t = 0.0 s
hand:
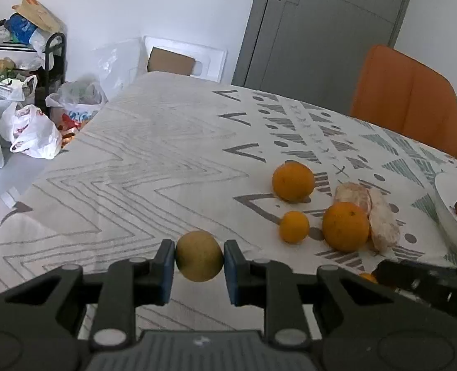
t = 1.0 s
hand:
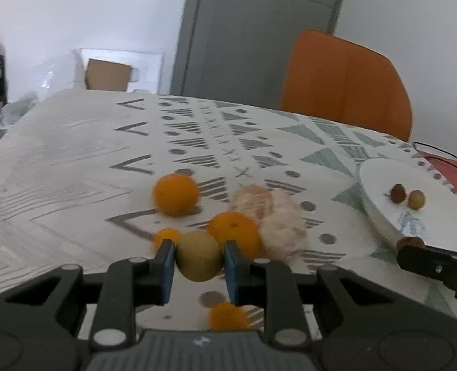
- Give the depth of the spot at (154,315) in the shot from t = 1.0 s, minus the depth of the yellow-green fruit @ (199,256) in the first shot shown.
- 0.04 meters
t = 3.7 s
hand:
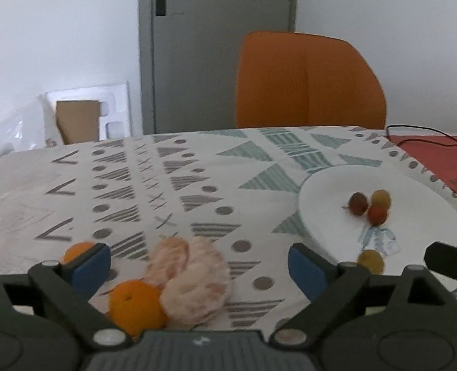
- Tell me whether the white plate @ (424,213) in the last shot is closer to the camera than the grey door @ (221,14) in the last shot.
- Yes
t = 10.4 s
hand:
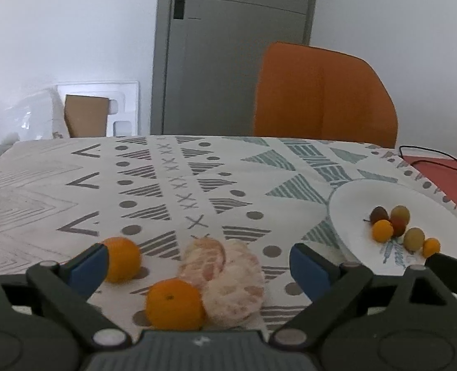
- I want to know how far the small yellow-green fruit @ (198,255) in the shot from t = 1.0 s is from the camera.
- 0.14 meters
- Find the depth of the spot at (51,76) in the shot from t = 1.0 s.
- 1.26 meters
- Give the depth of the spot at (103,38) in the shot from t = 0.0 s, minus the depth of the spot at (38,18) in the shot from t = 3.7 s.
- 0.30 meters
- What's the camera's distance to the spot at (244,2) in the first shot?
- 1.40 meters
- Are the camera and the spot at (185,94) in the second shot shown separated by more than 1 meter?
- Yes
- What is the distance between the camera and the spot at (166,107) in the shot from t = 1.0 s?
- 0.44 meters
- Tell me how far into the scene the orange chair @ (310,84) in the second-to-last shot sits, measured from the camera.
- 0.80 meters
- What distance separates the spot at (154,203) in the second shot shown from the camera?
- 0.26 meters
